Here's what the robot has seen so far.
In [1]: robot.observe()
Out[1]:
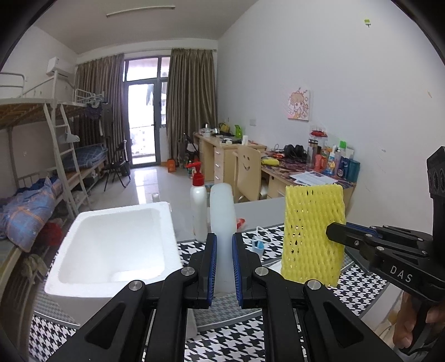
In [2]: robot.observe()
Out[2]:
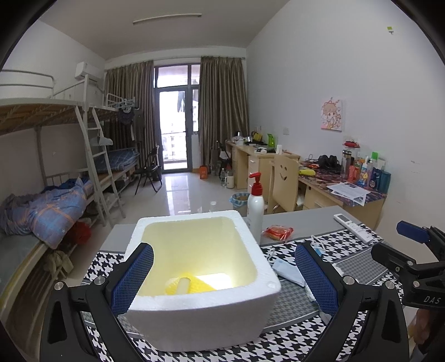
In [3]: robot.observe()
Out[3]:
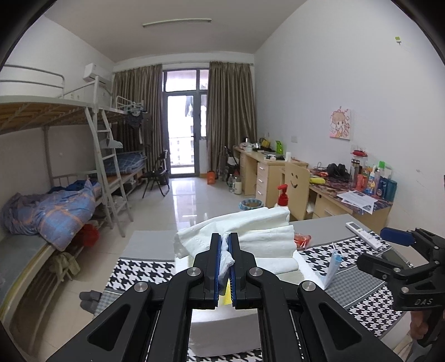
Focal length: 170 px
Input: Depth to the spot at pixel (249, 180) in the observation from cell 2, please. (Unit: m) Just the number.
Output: 2.266
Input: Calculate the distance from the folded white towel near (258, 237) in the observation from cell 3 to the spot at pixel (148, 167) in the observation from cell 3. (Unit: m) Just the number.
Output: 3.885
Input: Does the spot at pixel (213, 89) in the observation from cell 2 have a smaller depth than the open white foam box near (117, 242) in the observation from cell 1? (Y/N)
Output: N.
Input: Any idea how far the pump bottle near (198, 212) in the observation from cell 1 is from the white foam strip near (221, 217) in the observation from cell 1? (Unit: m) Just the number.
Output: 0.265
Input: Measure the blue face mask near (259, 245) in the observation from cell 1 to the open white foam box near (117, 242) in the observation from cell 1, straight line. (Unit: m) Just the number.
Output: 0.256
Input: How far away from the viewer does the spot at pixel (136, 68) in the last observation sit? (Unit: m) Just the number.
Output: 2.792
